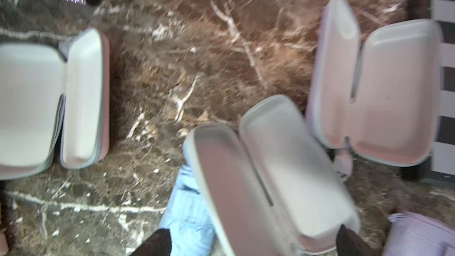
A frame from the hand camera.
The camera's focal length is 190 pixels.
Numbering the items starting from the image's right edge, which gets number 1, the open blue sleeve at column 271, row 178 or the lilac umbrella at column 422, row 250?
The lilac umbrella.
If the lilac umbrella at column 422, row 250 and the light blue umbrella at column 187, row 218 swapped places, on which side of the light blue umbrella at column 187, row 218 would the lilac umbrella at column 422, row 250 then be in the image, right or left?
Left.
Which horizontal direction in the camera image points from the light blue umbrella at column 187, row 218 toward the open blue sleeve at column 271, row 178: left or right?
Right.
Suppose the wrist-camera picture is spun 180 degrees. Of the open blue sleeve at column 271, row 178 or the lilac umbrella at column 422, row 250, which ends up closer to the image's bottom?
The open blue sleeve.
